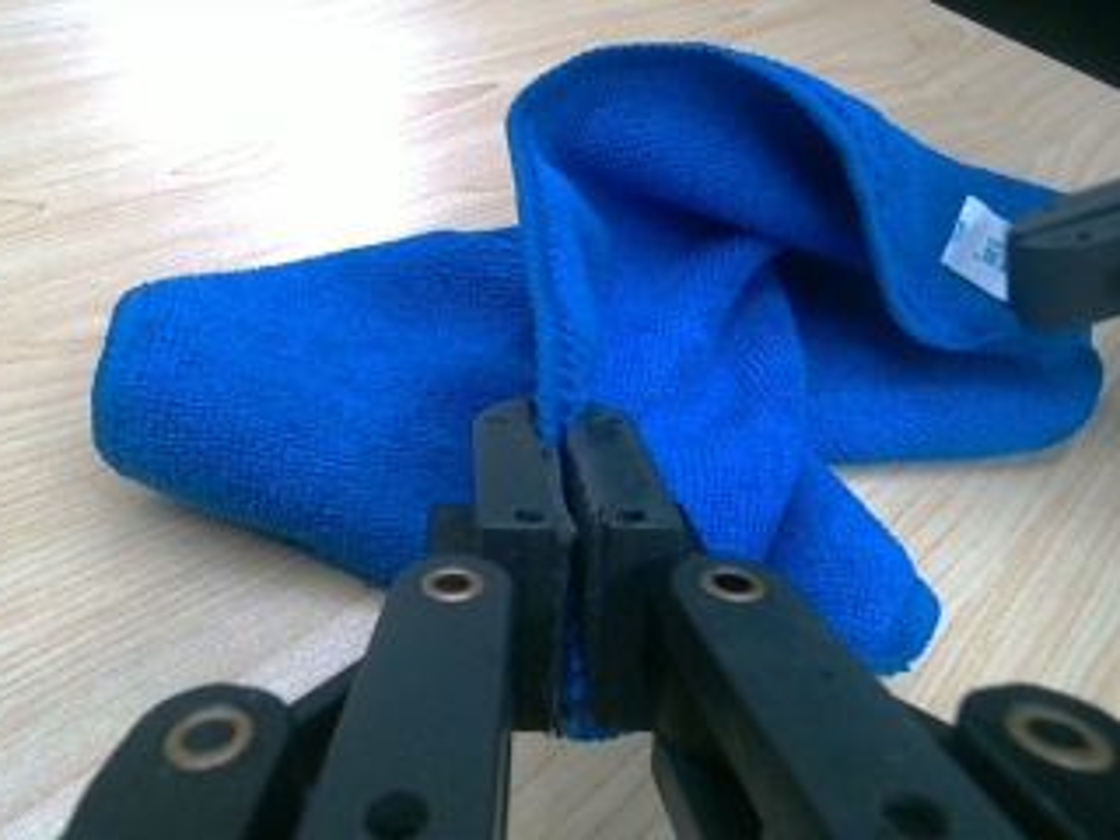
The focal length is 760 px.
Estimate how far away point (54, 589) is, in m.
0.146
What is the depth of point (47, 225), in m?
0.209
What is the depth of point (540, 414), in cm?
11.1
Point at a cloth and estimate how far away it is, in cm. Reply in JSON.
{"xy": [341, 400], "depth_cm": 15.7}
